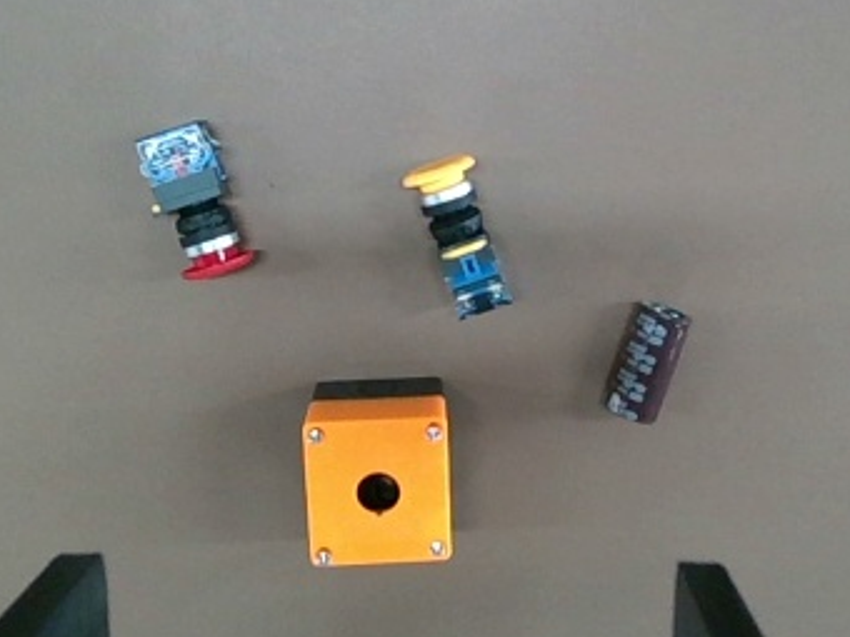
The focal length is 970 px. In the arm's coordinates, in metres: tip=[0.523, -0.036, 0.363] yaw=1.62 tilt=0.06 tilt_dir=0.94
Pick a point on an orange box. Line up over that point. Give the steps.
Orange box: pixel (376, 435)
Spot straight below the gripper: (405, 240)
Error right in the image: about -0.015 m
Error up in the image: about -0.088 m
Image right, in the arm's axes = (cos(yaw), sin(yaw)) = (cos(1.62), sin(1.62)) = (-0.049, 0.999)
Image up, in the arm's axes = (-sin(yaw), cos(yaw)) = (-0.999, -0.049)
Move = error right * image right + error up * image up = -0.015 * (-0.049, 0.999) + (-0.088) * (-0.999, -0.049) = (0.089, -0.011) m
Goal = tip + move = (0.523, -0.036) + (0.089, -0.011) = (0.612, -0.047) m
Distance to move = sqrt(0.089^2 + (-0.011)^2) = 0.090 m
Lined up before moving (within 0.02 m)? 0.090 >= 0.02, so no
